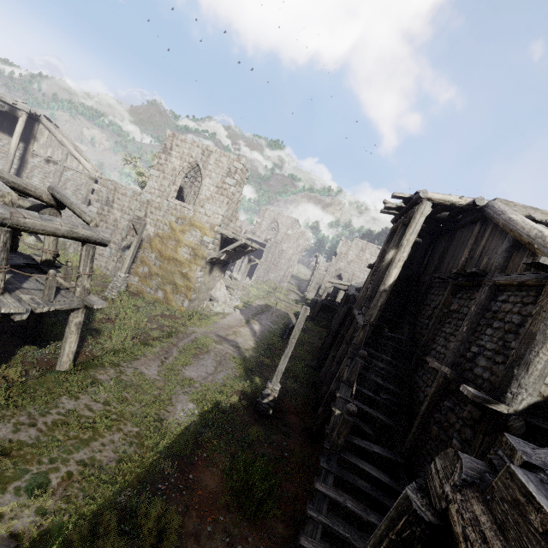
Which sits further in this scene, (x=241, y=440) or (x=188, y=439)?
(x=241, y=440)

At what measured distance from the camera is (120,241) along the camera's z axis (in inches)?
826

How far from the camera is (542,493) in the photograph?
1894 mm

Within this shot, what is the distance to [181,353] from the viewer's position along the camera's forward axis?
44.1 feet

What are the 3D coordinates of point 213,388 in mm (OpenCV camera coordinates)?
(-2546, 4820, 11555)

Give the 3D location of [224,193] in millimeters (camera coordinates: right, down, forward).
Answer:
(-3341, -5433, 18594)

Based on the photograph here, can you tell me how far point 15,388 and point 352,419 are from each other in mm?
9559

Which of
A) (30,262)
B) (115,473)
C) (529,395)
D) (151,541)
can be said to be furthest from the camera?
(30,262)

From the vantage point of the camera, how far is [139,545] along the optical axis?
5383mm

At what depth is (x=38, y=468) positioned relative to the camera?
6.02 m

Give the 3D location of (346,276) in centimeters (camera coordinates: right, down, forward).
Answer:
(1075, 32, 4072)

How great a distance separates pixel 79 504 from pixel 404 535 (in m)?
6.51

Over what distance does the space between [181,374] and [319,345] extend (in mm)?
14075

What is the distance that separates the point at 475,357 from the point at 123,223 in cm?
2254

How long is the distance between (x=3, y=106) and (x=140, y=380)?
81.1ft

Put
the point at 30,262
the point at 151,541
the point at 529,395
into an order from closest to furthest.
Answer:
the point at 529,395 < the point at 151,541 < the point at 30,262

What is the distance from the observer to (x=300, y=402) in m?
13.6

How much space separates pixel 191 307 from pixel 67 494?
47.9 ft

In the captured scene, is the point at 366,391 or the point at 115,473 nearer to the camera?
the point at 115,473

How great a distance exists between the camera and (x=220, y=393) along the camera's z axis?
1161cm

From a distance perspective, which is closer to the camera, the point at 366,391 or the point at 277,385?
the point at 366,391

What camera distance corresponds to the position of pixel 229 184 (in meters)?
18.6

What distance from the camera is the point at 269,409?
11375 millimetres
